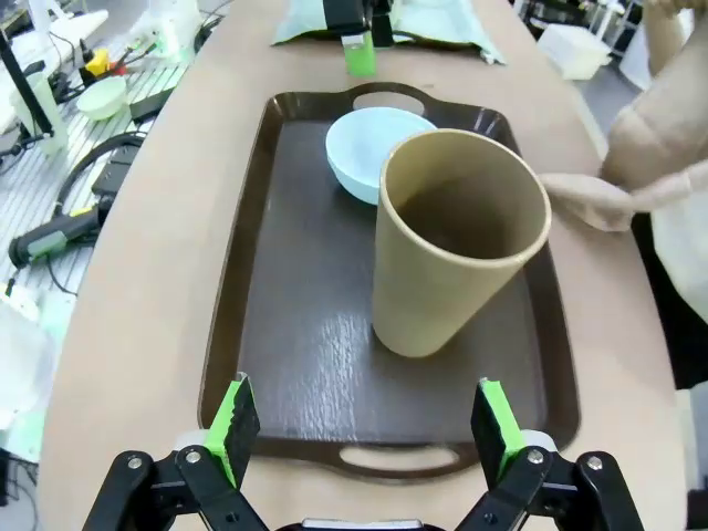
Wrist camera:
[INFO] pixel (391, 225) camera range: 0.18 meters
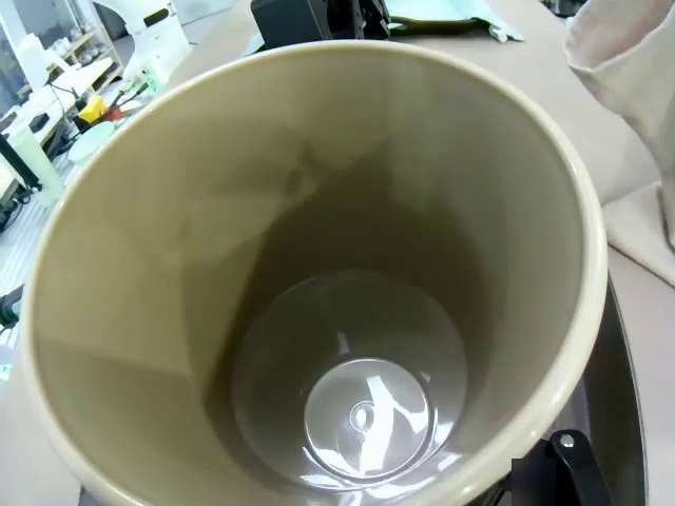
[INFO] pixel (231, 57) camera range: 0.47 meters
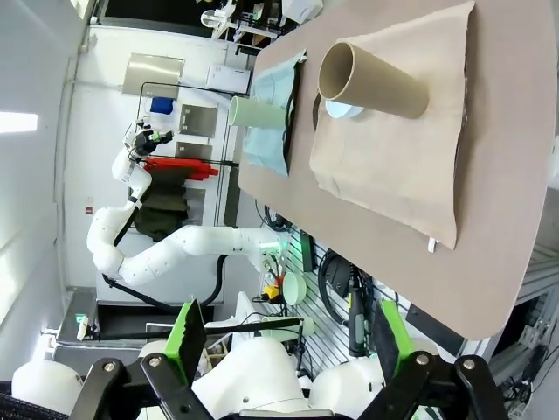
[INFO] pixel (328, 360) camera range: 0.90 meters
